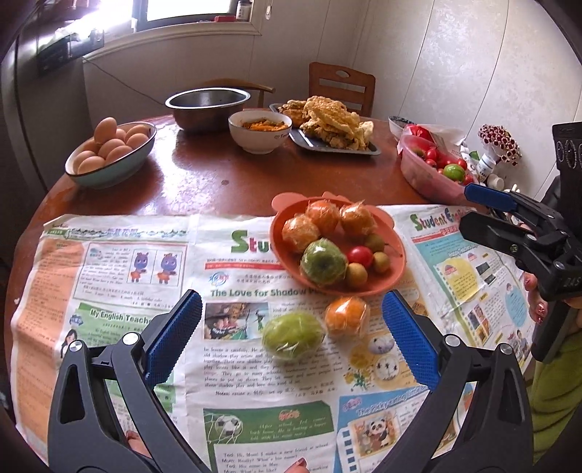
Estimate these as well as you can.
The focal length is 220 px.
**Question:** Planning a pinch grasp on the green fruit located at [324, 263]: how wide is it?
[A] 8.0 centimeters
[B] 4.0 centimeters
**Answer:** [B]

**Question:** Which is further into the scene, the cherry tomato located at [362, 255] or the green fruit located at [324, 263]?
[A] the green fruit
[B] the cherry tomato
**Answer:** [B]

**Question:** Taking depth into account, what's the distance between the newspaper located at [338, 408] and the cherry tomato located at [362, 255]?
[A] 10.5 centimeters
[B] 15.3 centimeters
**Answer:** [B]

